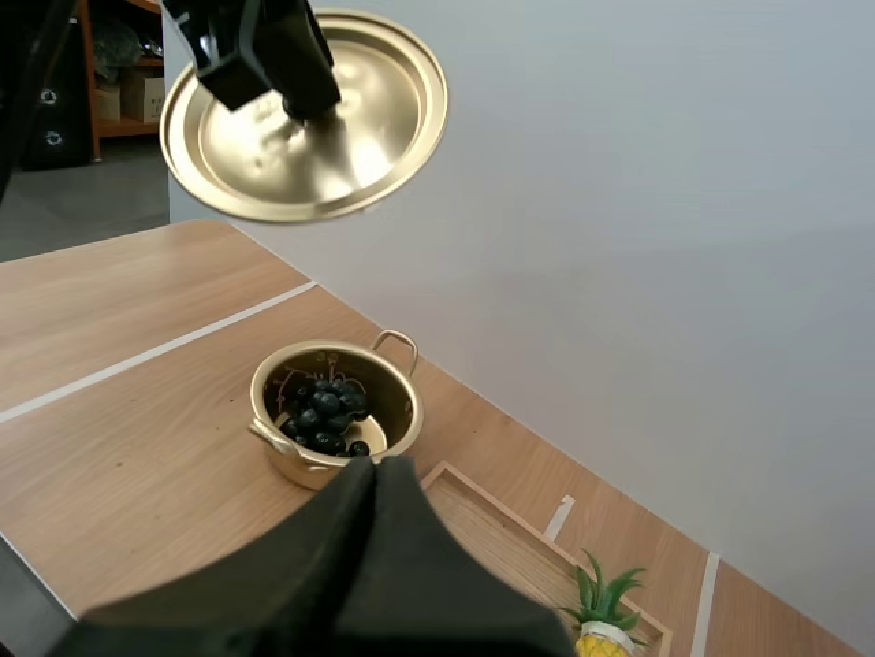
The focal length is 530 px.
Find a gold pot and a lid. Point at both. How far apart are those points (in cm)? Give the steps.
Gold pot: pixel (393, 424), depth: about 56.6 cm
Lid: pixel (253, 163), depth: about 31.3 cm
Offset in the image plane: about 20.7 cm
Depth offset = 56.6 - 31.3 = 25.3 cm
Distance = sqrt(offset in the image plane^2 + depth offset^2) = sqrt(20.7^2 + 25.3^2) = 32.7 cm
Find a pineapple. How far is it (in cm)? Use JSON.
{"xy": [603, 626], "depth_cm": 41.5}
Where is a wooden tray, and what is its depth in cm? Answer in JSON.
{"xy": [496, 537], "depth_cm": 51.2}
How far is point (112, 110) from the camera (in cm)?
210.8
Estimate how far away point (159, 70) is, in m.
2.124
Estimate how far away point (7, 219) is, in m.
1.735
